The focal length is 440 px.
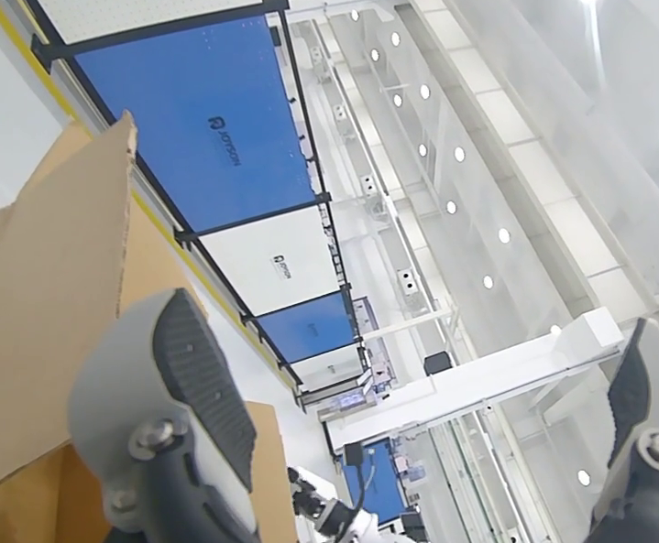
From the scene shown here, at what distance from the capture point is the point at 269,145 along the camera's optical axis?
296.3cm

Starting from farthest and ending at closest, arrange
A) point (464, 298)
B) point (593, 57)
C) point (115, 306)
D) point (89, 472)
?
point (464, 298), point (593, 57), point (89, 472), point (115, 306)

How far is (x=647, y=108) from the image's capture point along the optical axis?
4020 millimetres

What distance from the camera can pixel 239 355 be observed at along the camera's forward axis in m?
4.096

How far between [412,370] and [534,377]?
2.141 m

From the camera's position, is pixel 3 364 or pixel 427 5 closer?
pixel 3 364

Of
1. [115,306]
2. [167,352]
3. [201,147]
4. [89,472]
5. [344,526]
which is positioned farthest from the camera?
[201,147]

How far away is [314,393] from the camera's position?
20.093ft

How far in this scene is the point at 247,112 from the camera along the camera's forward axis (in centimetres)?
274.1

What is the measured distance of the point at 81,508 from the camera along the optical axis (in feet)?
1.653

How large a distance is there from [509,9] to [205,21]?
484.1cm

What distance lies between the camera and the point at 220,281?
160.12 inches

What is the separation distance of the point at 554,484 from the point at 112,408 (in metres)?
7.545

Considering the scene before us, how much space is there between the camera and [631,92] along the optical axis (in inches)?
163.01

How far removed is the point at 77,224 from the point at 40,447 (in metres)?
0.130

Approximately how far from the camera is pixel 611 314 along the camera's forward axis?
4.639 metres

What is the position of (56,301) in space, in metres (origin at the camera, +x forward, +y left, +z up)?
(0.252, 0.140, -0.016)

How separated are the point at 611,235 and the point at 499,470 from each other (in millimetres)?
4103

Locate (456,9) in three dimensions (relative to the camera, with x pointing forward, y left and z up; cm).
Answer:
(643.5, -186.0, 391.0)

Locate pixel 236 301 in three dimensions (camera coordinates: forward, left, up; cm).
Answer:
(434.4, 85.9, -29.0)

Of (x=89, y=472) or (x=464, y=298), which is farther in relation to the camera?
(x=464, y=298)

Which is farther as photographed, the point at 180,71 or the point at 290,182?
the point at 290,182

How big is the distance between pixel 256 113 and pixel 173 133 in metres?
0.485
